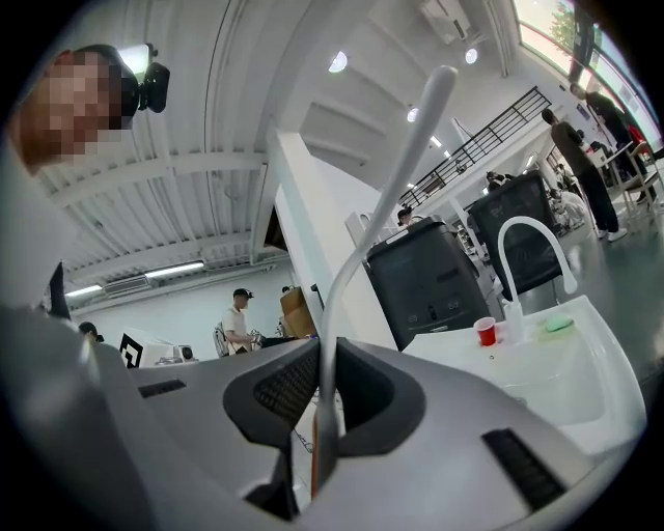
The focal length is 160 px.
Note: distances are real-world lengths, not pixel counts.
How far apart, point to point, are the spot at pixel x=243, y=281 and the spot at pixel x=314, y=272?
around 11.5 ft
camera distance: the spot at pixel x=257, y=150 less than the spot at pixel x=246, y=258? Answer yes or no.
yes
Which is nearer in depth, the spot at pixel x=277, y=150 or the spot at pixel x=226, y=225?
the spot at pixel x=277, y=150
